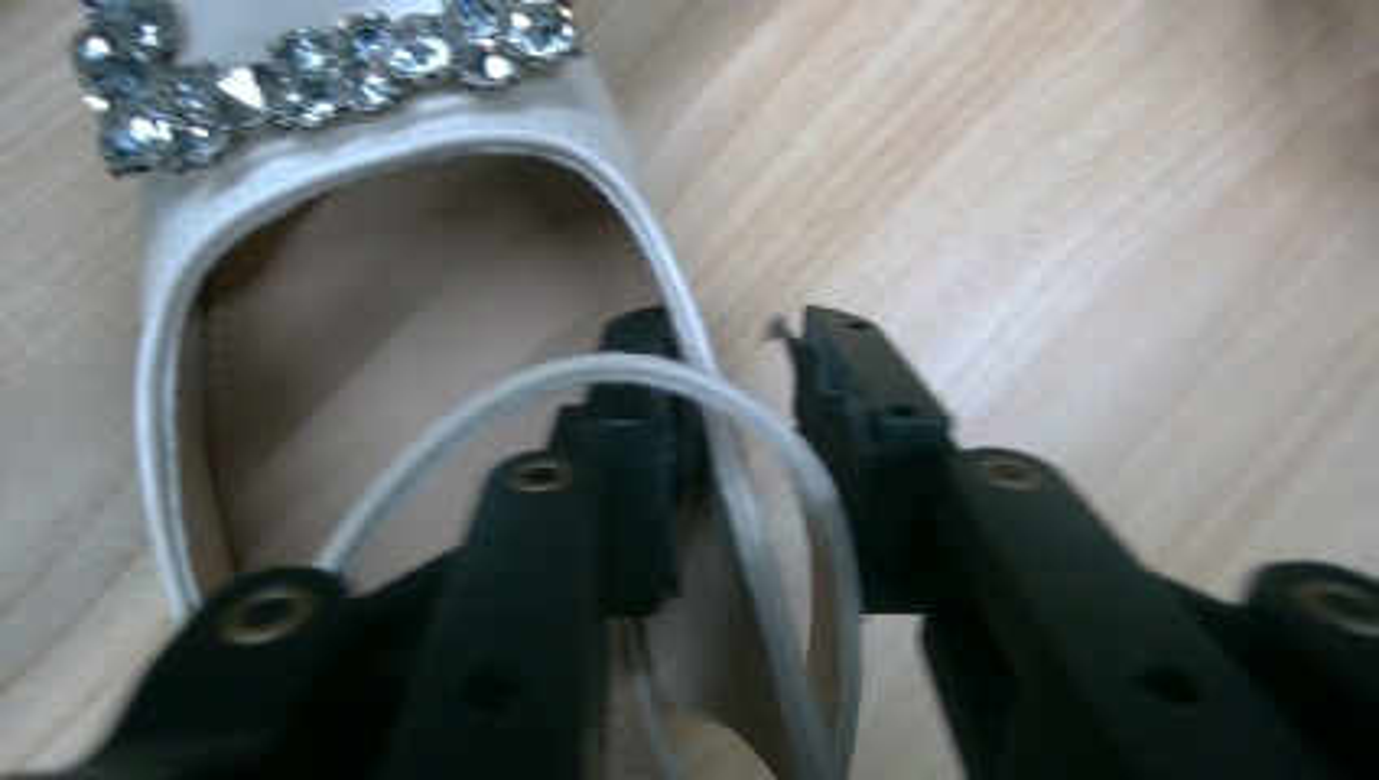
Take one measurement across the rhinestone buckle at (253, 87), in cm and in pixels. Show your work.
Physical span ≈ 4.7 cm
Opposite edges: (82, 87), (508, 87)
Span in pixels = 508 − 82 = 426 px
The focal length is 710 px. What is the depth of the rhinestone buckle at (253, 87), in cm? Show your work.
Distance = focal length × physical span / span in pixels = 710 × 4.7 / 426 = 7.8 cm
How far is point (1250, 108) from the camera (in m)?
0.140
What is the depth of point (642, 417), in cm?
8.0
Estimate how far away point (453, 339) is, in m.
0.122
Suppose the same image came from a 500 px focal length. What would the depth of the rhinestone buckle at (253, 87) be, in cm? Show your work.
Distance = focal length × physical span / span in pixels = 500 × 4.7 / 426 = 5.5 cm
